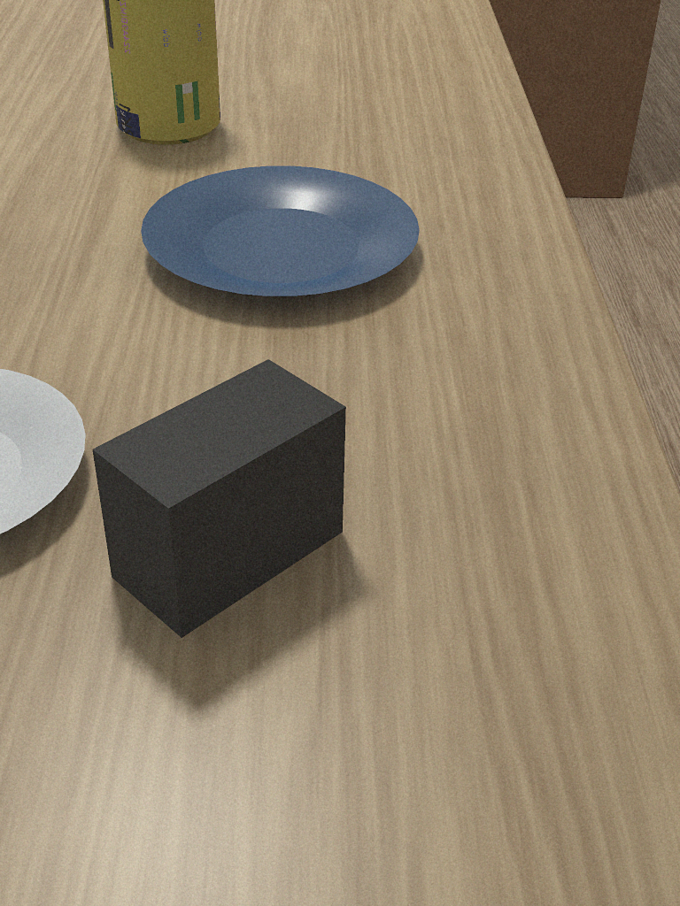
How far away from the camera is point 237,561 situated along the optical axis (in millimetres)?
499

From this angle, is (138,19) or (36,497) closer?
(36,497)

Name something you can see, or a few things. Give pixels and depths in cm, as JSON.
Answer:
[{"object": "block", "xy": [222, 493], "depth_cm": 46.8}]

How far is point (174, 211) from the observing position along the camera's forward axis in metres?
0.781

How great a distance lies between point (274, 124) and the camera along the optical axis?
93.7 centimetres

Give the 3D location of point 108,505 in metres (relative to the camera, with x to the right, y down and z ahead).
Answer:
(-0.100, 0.023, 0.490)

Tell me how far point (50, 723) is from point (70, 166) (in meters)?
0.532

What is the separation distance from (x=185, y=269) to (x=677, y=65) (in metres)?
2.536

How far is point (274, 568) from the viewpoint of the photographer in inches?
20.56

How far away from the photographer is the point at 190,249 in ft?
2.468

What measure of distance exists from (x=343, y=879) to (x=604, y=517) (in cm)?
23.7

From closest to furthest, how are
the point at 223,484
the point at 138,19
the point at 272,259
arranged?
1. the point at 223,484
2. the point at 272,259
3. the point at 138,19

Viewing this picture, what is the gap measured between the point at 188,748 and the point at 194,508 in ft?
0.314

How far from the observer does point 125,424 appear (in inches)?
24.20

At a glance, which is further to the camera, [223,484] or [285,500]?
[285,500]

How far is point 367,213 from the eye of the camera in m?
0.792

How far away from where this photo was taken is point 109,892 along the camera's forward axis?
1.317ft

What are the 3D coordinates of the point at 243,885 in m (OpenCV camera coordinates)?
(-0.035, 0.155, 0.405)
